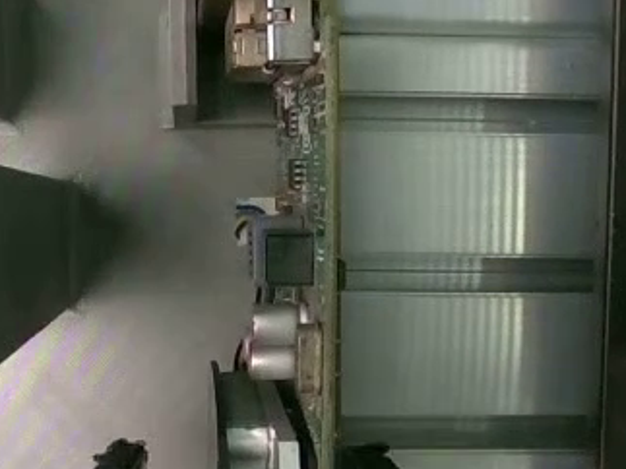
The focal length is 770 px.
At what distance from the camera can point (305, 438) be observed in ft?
0.39

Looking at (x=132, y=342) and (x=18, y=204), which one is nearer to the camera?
(x=18, y=204)

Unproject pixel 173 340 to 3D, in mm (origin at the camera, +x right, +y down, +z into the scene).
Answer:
(-34, 26, 183)

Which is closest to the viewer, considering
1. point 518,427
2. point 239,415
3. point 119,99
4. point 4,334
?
point 4,334

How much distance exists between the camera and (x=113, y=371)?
0.18 m

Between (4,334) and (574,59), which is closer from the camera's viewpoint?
(4,334)

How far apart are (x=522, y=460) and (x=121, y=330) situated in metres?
0.11

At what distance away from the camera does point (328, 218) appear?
108 mm

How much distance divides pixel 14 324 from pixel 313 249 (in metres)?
0.04

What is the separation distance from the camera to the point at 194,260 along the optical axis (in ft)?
0.60

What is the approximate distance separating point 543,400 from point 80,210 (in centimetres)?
12.5

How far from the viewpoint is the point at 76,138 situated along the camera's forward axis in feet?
0.58

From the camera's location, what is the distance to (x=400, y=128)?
19.3 centimetres

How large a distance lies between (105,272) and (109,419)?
0.04 metres

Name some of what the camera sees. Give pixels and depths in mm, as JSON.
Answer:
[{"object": "gpu", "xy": [309, 154], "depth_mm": 118}]

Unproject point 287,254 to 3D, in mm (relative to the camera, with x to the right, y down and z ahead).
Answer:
(-4, 3, 117)

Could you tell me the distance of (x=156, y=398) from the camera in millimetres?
183

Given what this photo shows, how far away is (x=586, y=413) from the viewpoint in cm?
20.1
